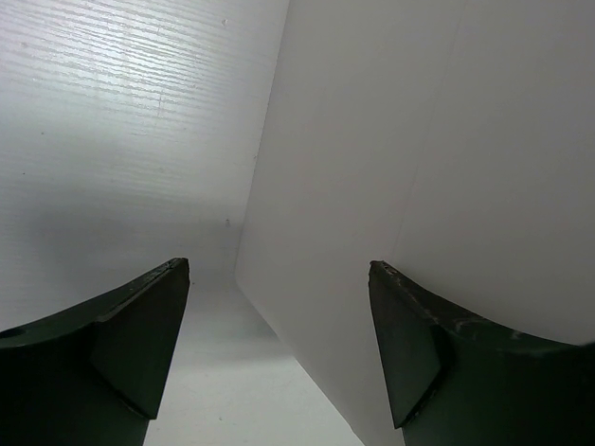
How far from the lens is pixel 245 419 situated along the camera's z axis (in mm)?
341

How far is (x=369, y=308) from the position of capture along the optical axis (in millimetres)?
155

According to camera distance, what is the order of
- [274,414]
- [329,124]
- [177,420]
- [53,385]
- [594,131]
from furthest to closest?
1. [274,414]
2. [177,420]
3. [329,124]
4. [594,131]
5. [53,385]

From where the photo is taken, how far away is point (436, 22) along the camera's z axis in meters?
0.137

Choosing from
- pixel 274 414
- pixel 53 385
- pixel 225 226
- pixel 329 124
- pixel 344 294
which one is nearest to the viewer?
pixel 53 385

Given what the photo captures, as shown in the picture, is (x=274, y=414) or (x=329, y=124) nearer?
(x=329, y=124)

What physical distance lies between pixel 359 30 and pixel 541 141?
0.109 meters

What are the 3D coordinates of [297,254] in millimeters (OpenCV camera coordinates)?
(0, 17, 208)

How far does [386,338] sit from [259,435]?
292mm

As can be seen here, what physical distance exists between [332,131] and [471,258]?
0.100 metres

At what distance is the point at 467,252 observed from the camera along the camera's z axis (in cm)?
11.8

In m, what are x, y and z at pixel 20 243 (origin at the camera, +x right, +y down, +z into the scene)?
(-0.168, 0.013, 0.219)

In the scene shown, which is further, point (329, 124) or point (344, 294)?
point (329, 124)

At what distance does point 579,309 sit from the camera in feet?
0.294

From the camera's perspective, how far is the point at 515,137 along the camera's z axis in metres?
0.107

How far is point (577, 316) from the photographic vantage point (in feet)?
0.295

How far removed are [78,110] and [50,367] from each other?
0.637ft

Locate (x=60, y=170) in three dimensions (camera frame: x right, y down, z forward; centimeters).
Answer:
(-14.2, -3.1, 21.8)

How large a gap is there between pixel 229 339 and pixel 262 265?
0.098m

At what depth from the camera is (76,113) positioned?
0.702 feet

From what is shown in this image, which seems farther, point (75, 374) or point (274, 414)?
point (274, 414)

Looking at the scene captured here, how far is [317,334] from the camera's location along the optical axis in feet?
0.611

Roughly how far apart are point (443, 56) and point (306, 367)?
155 mm
